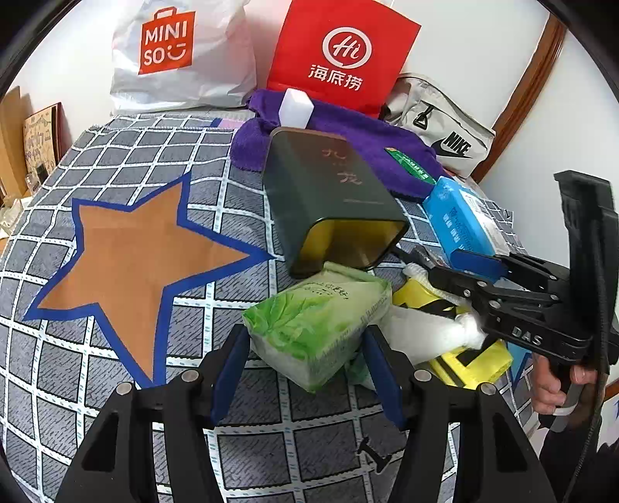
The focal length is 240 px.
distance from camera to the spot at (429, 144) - 42.4 centimeters.
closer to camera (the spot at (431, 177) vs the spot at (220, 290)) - The spot at (220, 290).
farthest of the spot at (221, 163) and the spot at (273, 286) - The spot at (221, 163).
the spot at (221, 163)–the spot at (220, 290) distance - 14.2 centimeters.
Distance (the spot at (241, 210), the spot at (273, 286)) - 7.2 centimeters.
